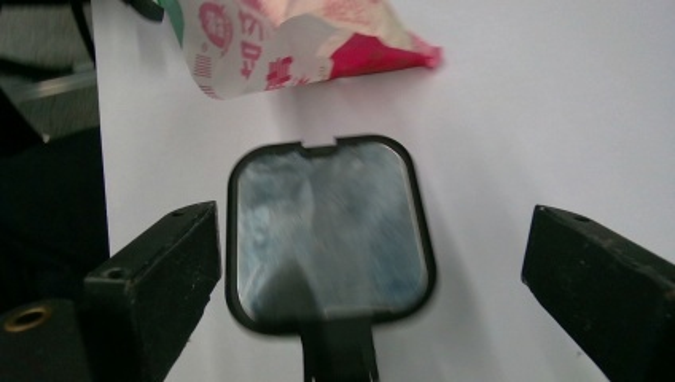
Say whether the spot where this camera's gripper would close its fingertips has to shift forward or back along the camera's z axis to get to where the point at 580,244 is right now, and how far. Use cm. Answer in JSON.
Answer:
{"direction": "back", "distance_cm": 3.5}

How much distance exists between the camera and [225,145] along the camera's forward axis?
0.237m

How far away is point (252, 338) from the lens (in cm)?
19.0

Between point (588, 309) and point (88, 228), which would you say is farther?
point (88, 228)

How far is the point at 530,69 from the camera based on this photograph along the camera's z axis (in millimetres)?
264

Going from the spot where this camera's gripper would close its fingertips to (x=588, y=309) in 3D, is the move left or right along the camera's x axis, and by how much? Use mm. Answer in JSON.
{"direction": "right", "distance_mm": 46}

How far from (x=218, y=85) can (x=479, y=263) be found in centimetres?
17.4

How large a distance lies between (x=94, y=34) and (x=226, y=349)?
26.9 centimetres

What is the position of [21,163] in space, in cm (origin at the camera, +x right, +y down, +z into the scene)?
(-28.1, -2.4, 30.6)

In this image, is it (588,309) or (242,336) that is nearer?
(588,309)

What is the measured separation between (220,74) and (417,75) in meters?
0.160

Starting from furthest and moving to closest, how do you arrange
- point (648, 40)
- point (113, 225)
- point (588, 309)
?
point (648, 40)
point (113, 225)
point (588, 309)

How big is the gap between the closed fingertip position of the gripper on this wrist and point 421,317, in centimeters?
11.2

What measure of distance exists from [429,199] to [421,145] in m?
0.040

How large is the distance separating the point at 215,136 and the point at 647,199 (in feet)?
0.947

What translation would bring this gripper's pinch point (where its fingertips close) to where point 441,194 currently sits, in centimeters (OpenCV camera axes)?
(5.9, -0.4, 11.2)

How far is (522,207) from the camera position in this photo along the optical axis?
0.220 m

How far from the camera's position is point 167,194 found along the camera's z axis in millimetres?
223

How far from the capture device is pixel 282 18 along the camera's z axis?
161mm

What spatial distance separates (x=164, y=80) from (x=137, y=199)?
9.7 centimetres

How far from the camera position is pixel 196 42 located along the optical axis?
0.471ft

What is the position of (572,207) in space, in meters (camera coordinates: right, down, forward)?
(0.151, 0.011, 0.220)

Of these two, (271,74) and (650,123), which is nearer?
(271,74)

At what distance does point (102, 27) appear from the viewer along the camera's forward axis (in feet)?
0.921

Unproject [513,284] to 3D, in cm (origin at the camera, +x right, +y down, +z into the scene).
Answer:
(10.3, 5.5, 20.2)

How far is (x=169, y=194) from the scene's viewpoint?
223 mm

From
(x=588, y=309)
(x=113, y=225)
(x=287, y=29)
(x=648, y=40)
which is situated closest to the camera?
(x=588, y=309)
